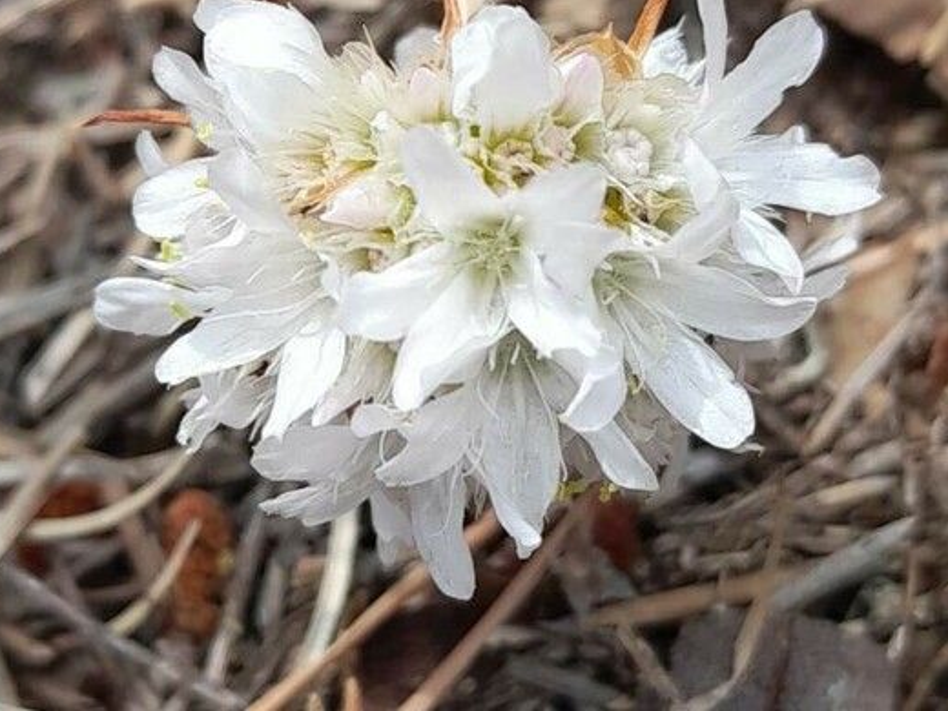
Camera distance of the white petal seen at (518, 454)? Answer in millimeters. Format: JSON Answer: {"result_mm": 91}
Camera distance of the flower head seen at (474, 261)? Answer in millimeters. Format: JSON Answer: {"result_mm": 89}
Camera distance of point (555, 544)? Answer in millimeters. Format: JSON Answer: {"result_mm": 105}
